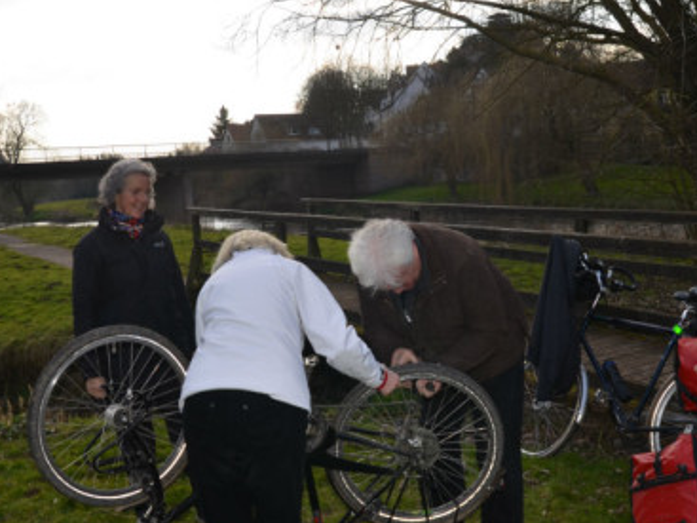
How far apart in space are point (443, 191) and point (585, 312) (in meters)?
41.9

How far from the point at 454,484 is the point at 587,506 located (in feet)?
4.41

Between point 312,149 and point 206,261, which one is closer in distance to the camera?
point 206,261

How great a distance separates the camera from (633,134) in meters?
10.4

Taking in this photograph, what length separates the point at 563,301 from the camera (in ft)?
15.4

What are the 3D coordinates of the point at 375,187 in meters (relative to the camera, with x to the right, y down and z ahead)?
(2.07, -5.78, 58.30)

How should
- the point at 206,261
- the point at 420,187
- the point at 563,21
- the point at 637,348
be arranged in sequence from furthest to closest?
1. the point at 420,187
2. the point at 206,261
3. the point at 563,21
4. the point at 637,348

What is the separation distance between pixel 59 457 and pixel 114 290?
40.6 inches

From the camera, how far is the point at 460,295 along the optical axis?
363 cm

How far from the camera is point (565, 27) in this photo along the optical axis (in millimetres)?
9835

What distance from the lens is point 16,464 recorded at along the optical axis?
18.9 ft

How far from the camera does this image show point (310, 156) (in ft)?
182

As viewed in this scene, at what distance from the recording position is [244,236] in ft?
10.2

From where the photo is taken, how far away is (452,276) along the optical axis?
361cm

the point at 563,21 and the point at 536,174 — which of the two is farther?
the point at 536,174

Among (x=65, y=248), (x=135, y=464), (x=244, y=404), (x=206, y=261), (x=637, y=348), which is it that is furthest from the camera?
(x=65, y=248)

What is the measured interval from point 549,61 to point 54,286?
1052 centimetres

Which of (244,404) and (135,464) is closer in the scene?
(244,404)

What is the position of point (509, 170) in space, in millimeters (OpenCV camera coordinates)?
(5724, -3225, 26516)

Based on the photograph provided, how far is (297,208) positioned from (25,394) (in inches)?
1799

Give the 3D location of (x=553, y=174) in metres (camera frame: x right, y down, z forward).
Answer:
(7.10, -3.02, 25.91)

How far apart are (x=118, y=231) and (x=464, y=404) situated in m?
2.27

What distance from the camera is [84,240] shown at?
4.27m
